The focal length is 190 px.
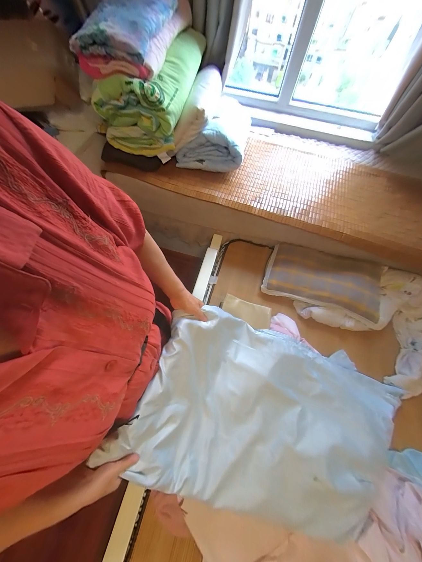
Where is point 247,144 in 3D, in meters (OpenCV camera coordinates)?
(0.206, -0.767, 1.080)

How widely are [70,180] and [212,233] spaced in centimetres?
87.6

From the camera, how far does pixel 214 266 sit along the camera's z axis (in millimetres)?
1021

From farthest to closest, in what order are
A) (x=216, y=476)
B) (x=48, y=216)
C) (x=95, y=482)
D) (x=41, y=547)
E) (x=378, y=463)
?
(x=41, y=547)
(x=378, y=463)
(x=216, y=476)
(x=95, y=482)
(x=48, y=216)

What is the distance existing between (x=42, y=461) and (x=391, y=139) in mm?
1655

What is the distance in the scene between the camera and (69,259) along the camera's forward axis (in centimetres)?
20.4

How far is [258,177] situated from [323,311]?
0.719 meters

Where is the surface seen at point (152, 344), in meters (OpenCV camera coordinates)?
(-0.122, 0.132, 0.399)

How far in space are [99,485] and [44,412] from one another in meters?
0.344

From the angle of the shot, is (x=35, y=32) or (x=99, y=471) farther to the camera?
(x=35, y=32)

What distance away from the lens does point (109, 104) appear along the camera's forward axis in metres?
0.713

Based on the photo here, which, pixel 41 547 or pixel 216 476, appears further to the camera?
pixel 41 547

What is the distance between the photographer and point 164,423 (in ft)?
1.597

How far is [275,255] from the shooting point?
101.0 cm

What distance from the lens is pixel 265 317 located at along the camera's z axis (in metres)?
0.786

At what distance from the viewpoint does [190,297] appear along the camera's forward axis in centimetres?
52.4

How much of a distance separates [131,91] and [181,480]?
1227 millimetres

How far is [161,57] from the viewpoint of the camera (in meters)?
0.717

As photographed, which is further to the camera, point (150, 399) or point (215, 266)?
point (215, 266)

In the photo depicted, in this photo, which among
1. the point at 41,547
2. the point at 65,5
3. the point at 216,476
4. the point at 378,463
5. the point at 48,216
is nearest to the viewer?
the point at 48,216

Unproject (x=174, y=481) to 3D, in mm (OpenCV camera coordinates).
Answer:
(-95, 519, 498)

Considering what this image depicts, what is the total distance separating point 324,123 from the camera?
1.096 meters

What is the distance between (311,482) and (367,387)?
41.6 cm
